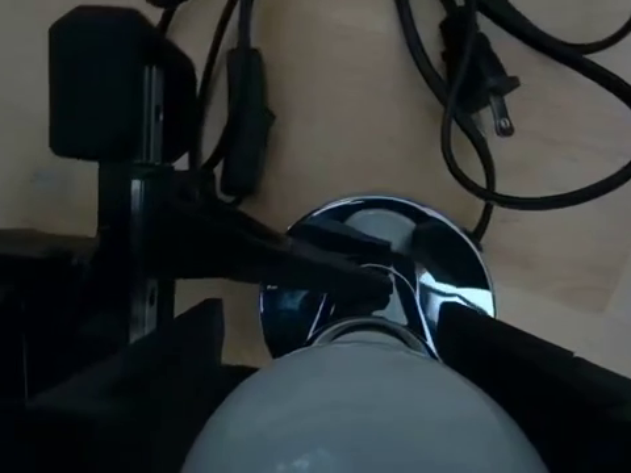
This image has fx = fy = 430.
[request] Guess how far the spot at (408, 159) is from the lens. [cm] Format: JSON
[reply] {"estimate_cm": 18.0}
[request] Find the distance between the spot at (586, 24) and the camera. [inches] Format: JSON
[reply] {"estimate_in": 6.5}
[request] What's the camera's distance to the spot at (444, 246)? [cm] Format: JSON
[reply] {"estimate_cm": 17.4}
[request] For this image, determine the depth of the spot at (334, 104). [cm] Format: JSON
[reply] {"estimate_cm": 18.1}
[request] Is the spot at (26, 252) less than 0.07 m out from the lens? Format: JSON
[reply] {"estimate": false}
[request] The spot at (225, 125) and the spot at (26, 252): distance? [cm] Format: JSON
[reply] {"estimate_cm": 9.6}
